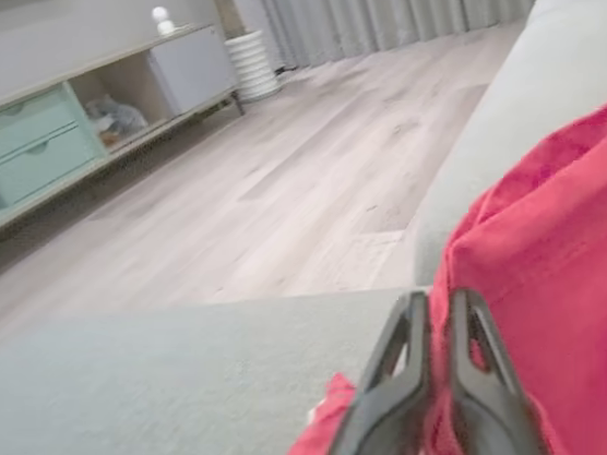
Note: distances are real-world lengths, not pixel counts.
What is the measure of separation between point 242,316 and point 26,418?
0.16 metres

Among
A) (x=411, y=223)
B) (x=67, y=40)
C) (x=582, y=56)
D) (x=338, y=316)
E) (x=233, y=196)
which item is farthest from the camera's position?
(x=67, y=40)

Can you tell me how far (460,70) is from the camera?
2512 mm

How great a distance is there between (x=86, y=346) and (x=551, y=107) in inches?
22.44

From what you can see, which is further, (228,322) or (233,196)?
(233,196)

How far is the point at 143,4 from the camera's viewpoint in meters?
3.10

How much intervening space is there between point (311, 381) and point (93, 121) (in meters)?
2.48

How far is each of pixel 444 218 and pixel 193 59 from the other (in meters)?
2.54

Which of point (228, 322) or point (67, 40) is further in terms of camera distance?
point (67, 40)

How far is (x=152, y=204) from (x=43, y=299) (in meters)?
0.59

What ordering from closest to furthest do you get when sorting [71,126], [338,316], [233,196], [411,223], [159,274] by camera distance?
[338,316], [411,223], [159,274], [233,196], [71,126]

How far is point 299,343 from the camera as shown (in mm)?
376

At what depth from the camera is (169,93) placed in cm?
272.2

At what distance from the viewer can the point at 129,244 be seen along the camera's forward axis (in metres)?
1.89

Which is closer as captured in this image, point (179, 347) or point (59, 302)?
point (179, 347)

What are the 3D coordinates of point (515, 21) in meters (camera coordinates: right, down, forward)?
(1.277, -1.270, 3.152)

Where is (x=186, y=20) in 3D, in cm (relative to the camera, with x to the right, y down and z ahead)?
(-63.1, -116.1, 332.4)

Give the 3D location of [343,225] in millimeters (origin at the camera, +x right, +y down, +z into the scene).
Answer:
(106, -6, 1445)

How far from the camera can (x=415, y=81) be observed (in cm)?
260.1

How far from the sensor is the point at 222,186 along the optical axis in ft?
6.99

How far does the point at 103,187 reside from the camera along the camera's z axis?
2.72 meters

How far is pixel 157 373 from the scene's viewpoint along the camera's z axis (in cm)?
40.8

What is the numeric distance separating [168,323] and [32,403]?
0.11 metres
